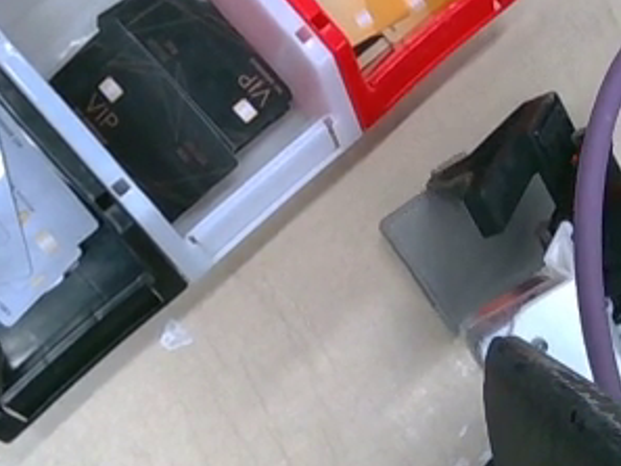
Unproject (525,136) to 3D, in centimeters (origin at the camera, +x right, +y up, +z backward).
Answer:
(9.6, 4.3, -36.6)

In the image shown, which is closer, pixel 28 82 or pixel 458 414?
pixel 28 82

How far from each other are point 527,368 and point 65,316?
33.5cm

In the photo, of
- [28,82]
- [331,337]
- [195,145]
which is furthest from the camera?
[331,337]

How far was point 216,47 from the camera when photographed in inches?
17.18

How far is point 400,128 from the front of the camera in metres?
0.472

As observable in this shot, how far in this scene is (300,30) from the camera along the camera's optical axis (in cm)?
38.4

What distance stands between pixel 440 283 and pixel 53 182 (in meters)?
0.220

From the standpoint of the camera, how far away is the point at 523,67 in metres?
0.487

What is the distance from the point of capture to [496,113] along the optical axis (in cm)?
48.3

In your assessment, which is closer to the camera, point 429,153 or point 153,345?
point 153,345

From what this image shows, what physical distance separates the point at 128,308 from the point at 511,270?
21.8cm

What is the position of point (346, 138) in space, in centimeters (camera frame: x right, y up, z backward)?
(1.9, 5.0, -43.0)

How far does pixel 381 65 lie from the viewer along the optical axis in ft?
1.395

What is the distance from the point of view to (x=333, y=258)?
46.3 centimetres

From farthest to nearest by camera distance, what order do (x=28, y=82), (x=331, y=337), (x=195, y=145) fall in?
(x=331, y=337) → (x=195, y=145) → (x=28, y=82)

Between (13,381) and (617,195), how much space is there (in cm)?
29.2

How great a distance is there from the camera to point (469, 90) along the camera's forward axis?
0.480 metres

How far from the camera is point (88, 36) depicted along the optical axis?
1.437ft

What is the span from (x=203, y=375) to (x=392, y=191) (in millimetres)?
149

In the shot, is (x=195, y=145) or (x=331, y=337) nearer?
(x=195, y=145)

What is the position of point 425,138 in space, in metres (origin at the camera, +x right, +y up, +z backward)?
(0.067, 0.055, -0.475)

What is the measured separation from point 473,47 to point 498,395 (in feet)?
1.225
